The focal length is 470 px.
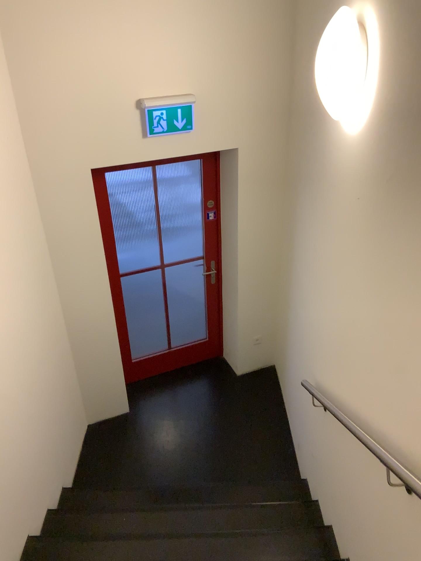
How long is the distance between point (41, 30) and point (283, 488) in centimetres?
308

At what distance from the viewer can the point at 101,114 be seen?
2797 mm

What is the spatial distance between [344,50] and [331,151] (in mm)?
573

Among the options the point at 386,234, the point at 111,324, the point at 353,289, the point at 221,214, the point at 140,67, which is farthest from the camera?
the point at 221,214

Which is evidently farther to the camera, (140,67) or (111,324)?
(111,324)

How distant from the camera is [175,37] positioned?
278 centimetres

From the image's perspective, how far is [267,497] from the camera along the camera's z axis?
293 cm

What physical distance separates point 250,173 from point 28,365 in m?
1.96

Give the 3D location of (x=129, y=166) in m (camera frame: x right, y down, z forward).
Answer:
(-0.52, -0.70, 3.01)

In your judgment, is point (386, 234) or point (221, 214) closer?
point (386, 234)

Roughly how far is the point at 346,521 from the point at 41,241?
2288mm

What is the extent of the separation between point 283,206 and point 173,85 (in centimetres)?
121

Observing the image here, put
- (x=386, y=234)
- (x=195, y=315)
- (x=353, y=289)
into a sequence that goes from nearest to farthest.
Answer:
(x=386, y=234), (x=353, y=289), (x=195, y=315)

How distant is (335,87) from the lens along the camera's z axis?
180cm

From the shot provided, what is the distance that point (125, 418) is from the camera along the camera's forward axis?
3.90 meters

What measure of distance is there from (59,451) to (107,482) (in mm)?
394

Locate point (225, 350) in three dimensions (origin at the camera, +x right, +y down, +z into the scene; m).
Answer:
(0.15, 0.71, 4.32)

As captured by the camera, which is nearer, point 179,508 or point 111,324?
point 179,508

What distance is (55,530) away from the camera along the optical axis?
263cm

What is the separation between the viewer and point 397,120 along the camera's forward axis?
58.0 inches

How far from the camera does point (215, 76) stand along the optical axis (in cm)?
298

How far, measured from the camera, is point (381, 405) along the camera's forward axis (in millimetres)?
1687

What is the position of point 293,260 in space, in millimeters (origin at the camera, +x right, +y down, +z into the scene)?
(594, -96, 3293)
